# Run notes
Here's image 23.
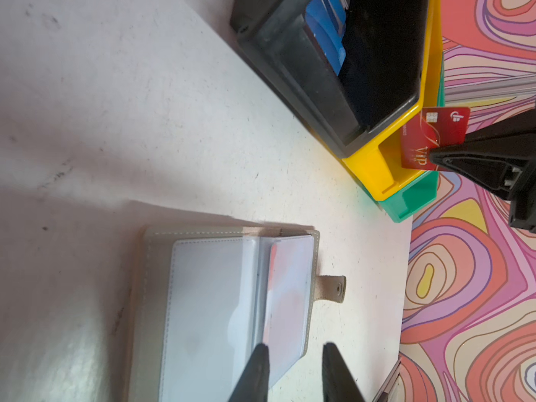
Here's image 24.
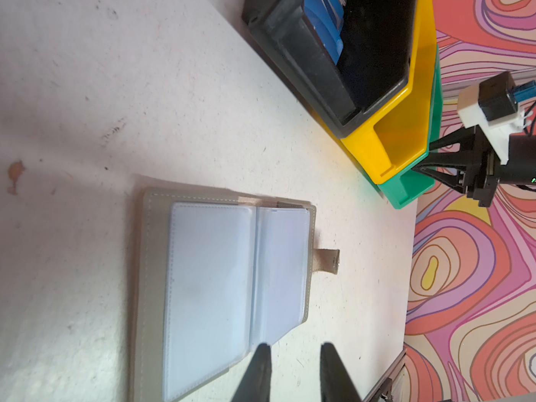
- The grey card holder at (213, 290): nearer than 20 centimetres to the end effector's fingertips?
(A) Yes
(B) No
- (A) Yes
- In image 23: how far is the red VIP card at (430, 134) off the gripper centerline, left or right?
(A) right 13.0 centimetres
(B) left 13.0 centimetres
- (A) right 13.0 centimetres
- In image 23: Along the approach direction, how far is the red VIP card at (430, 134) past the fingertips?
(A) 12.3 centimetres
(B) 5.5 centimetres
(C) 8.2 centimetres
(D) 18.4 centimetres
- (D) 18.4 centimetres
